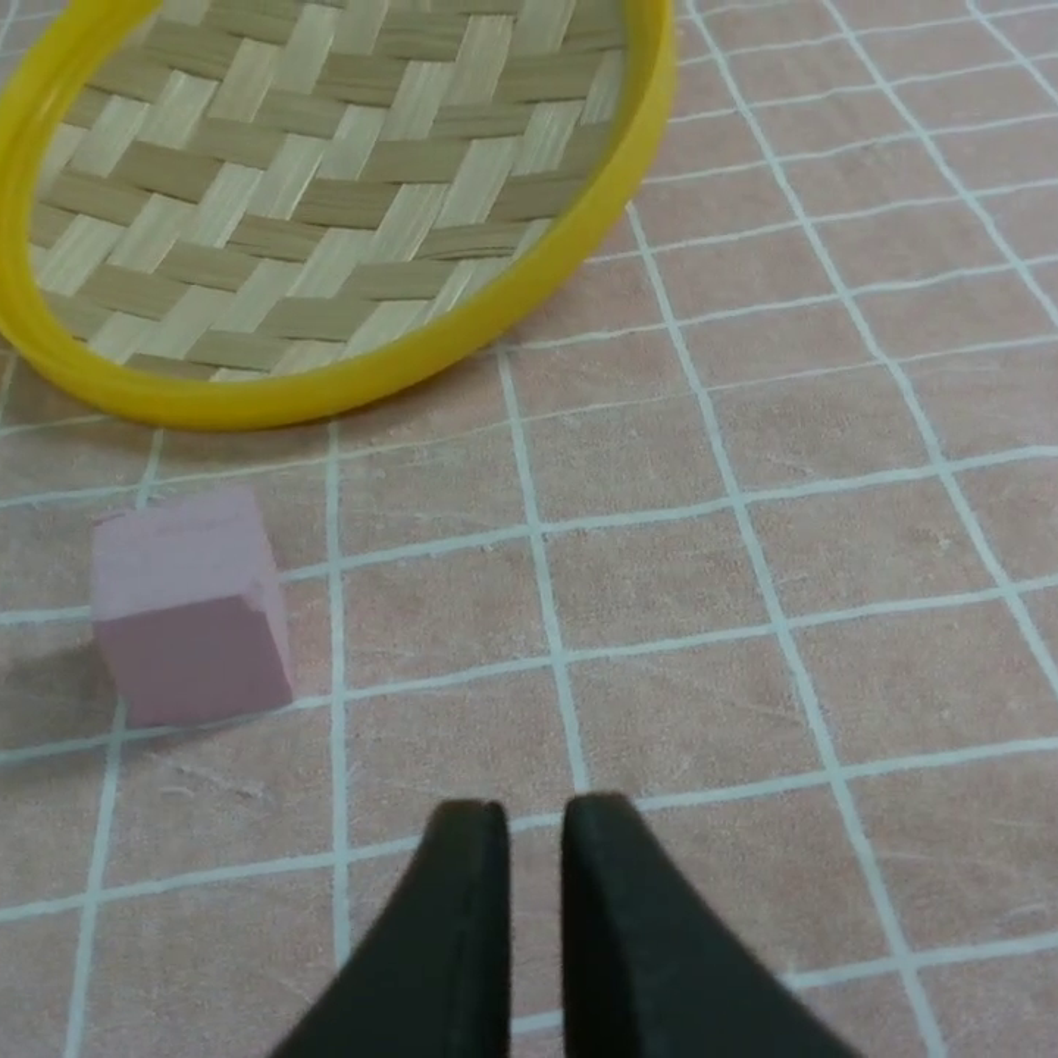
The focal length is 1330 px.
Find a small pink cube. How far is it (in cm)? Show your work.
Position in the image: (187, 585)
Edge pixels: (164, 502), (211, 721)
Size in pixels = √((211 − 164)² + (721 − 502)²) = 224 px
Real size ≈ 4.7 cm
Depth = focal length × real size / size in pixels = 1330 × 4.7 / 224 = 27.9 cm
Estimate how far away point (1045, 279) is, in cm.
35.7
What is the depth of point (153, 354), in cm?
38.3
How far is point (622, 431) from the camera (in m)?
0.334
